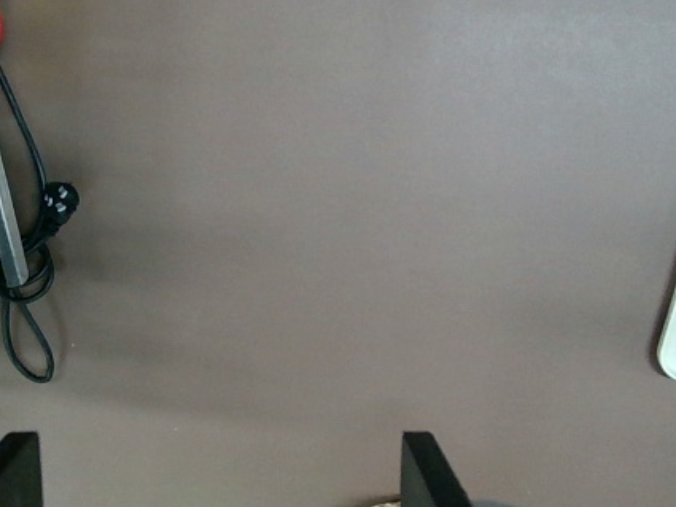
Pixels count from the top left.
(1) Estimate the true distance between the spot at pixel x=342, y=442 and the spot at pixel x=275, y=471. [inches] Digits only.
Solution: 3.2
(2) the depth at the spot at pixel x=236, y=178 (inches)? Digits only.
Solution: 23.5
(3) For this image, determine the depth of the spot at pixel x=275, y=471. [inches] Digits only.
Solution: 27.0
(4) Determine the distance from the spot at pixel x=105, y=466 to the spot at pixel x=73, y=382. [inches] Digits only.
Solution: 4.1
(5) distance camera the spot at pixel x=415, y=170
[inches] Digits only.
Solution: 23.6
